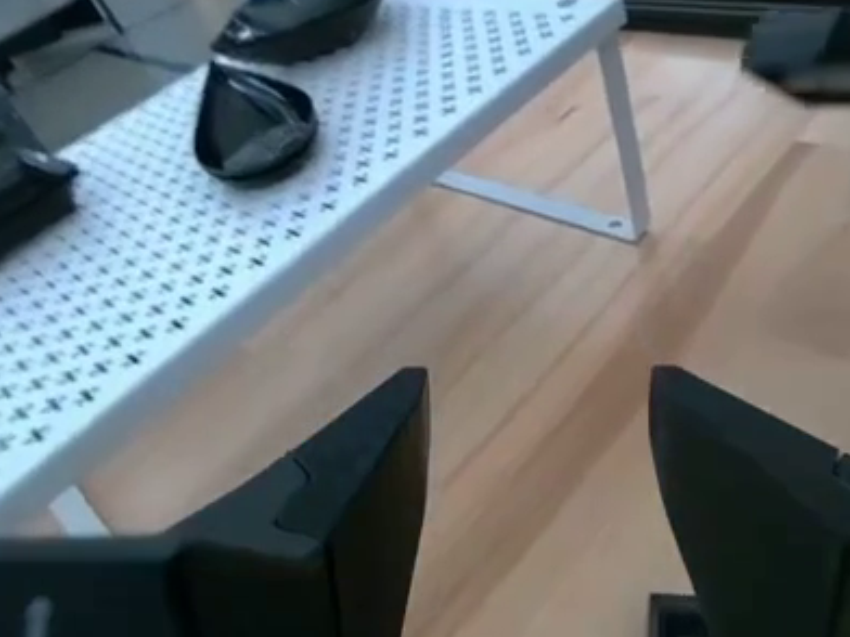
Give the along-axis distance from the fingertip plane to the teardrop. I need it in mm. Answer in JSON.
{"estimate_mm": 205}
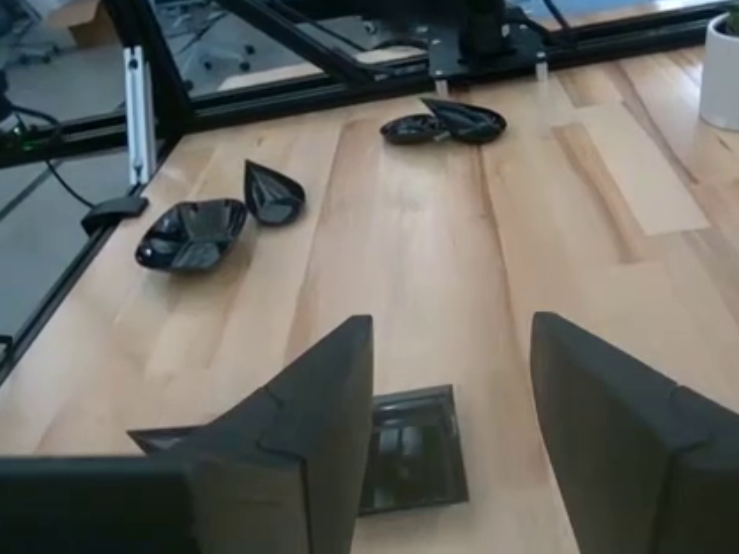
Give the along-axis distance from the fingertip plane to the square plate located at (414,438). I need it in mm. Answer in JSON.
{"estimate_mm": 130}
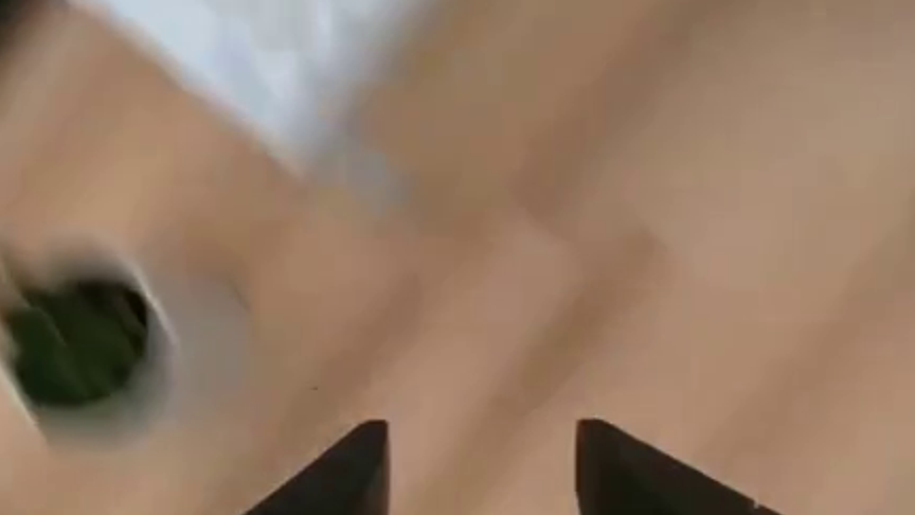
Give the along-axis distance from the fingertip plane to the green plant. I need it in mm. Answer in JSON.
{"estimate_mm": 151}
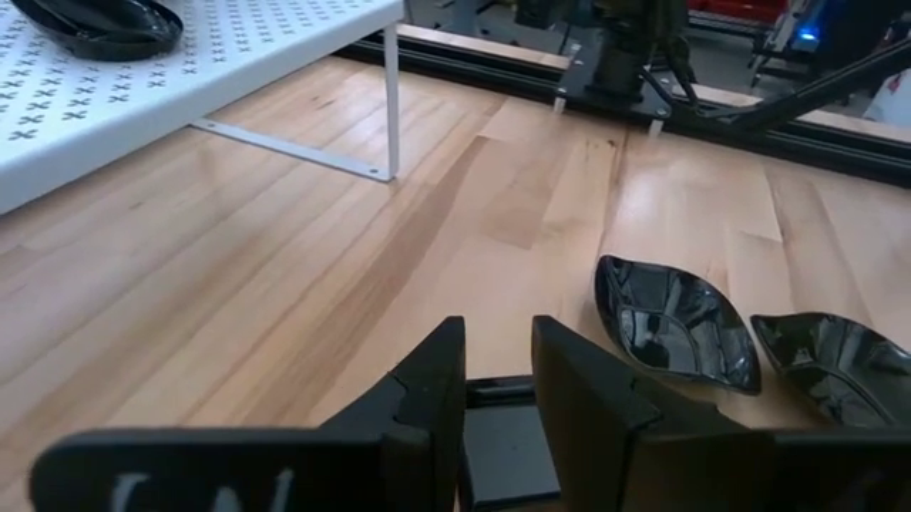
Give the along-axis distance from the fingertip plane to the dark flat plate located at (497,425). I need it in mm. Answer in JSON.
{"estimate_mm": 83}
